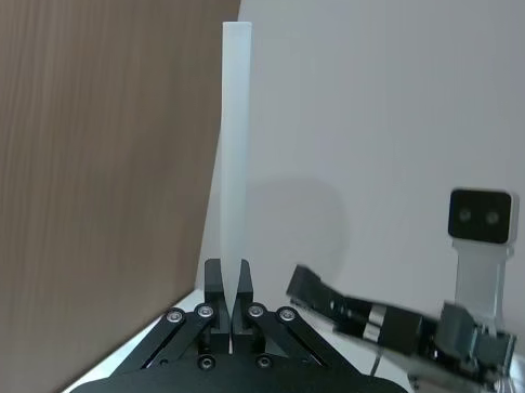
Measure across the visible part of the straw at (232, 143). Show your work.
Physical size ~ 10.0 cm
Edges: (227, 310), (237, 22)
Size in pixels = sqrt((237 - 227)**2 + (310 - 22)**2) = 288 px
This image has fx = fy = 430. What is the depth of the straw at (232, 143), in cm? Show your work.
Distance from the camera = focal length * physical size / size in pixels = 430 * 10.0 / 288 = 14.9 cm
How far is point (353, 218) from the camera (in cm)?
71.0
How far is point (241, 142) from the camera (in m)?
0.14
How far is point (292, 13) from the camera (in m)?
0.71
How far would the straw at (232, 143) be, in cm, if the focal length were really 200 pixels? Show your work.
Distance from the camera = focal length * physical size / size in pixels = 200 * 10.0 / 288 = 6.9 cm
